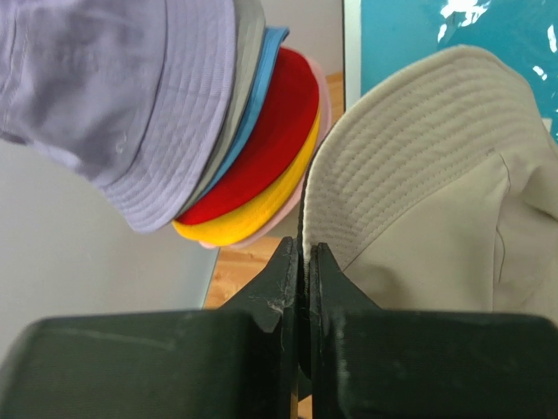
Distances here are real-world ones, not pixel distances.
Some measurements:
**What's the distance between pixel (135,260) and pixel (211,323)? Tell me briefly.**
It comes to 83.7 cm.

**How far is pixel (1,51) from where the picture was taken? Tell me briefly.**
It's 22.6 cm away.

**By what amount is pixel (160,294) deeper than pixel (211,323)? Tell me briefly.**
Around 81.3 cm deeper.

**Give an estimate of the distance between pixel (1,51) and pixel (290,103). Tell me briefly.**
My estimate is 19.1 cm.

**More than 20 cm between the camera and pixel (290,103)? (yes/no)**
Yes.

